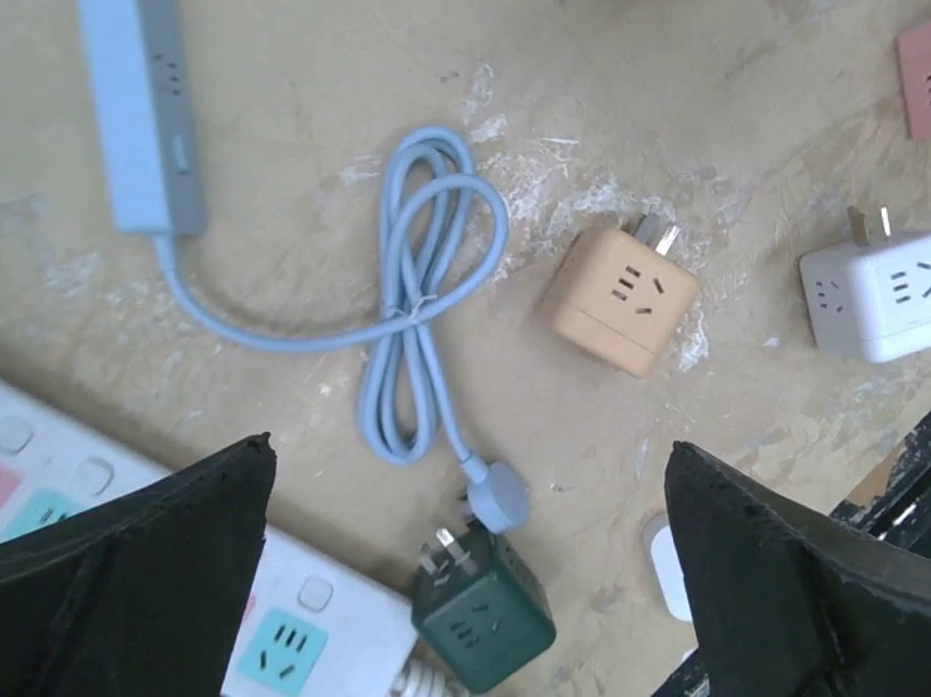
the beige cube adapter camera range:
301 millimeters
lateral gap to the beige cube adapter:
right: 62 millimeters
